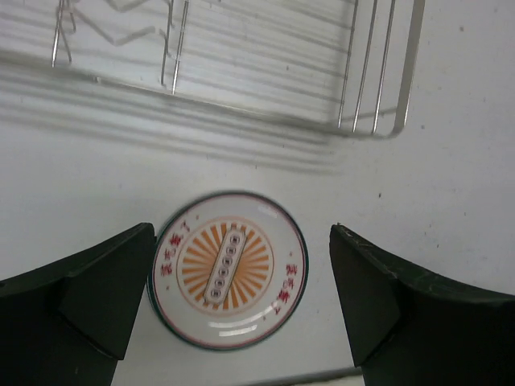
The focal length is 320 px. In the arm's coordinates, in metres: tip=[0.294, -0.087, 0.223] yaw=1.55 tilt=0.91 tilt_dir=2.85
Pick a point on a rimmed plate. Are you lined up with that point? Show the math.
Rimmed plate: at (228, 277)
Where the gripper would land if lowered vertically: (186, 208)
Gap right in the image ~ 0.047 m
Gap up in the image ~ -0.081 m
Image right, in the arm's axes = (cos(yaw), sin(yaw)) = (cos(1.55), sin(1.55)) = (0.021, 1.000)
Image up, in the arm's axes = (-sin(yaw), cos(yaw)) = (-1.000, 0.021)
Move = gap right * image right + gap up * image up = 0.047 * (0.021, 1.000) + (-0.081) * (-1.000, 0.021) = (0.082, 0.045) m
Target = tip + move = (0.294, -0.087) + (0.082, 0.045) = (0.376, -0.042) m
Length of the move = sqrt(0.082**2 + 0.045**2) = 0.094 m
Lined up (within 0.02 m)? 0.094 >= 0.02, so no
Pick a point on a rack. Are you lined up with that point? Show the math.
Rack: at (272, 62)
Where the gripper would land if lowered vertically: (186, 208)
Gap right in the image ~ 0.097 m
Gap up in the image ~ 0.170 m
Image right, in the arm's axes = (cos(yaw), sin(yaw)) = (cos(1.55), sin(1.55)) = (0.021, 1.000)
Image up, in the arm's axes = (-sin(yaw), cos(yaw)) = (-1.000, 0.021)
Move = gap right * image right + gap up * image up = 0.097 * (0.021, 1.000) + 0.170 * (-1.000, 0.021) = (-0.168, 0.101) m
Target = tip + move = (0.294, -0.087) + (-0.168, 0.101) = (0.126, 0.014) m
Length of the move = sqrt((-0.168)**2 + 0.101**2) = 0.196 m
Lined up (within 0.02 m)? 0.196 >= 0.02, so no
